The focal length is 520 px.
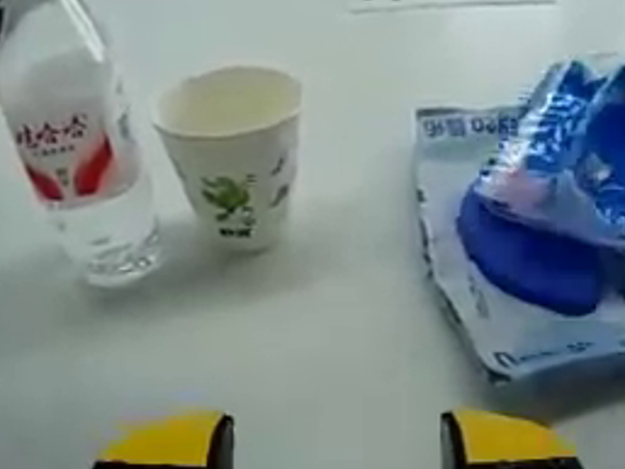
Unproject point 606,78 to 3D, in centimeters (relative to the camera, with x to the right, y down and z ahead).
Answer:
(17.6, -9.1, 26.1)

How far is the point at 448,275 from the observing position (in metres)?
0.25

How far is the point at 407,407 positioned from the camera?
208 millimetres

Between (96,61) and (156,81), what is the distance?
0.26m

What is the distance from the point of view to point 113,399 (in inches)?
8.40

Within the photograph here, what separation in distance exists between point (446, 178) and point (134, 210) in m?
0.18

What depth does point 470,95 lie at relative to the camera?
1.284 feet

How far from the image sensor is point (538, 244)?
0.832 feet

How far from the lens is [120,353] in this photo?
232 millimetres

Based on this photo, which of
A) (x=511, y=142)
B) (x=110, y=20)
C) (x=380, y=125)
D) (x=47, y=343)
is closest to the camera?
(x=47, y=343)

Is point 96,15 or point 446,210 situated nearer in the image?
point 446,210

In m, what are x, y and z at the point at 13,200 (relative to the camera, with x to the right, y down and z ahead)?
(-0.212, -0.020, 0.319)

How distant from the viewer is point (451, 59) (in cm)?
44.2

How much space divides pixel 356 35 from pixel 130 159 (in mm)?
336

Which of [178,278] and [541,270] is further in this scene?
[178,278]

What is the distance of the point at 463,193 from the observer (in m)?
0.29

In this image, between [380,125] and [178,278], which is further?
[380,125]

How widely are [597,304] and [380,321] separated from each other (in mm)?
112

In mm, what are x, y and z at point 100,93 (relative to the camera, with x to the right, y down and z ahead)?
(-88, -57, 195)

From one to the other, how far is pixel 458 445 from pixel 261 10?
21.62 inches

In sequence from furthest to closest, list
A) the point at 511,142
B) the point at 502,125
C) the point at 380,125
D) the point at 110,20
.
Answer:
the point at 110,20 → the point at 380,125 → the point at 502,125 → the point at 511,142

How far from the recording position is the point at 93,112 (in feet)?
0.64

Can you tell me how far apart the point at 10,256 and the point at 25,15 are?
16.6cm
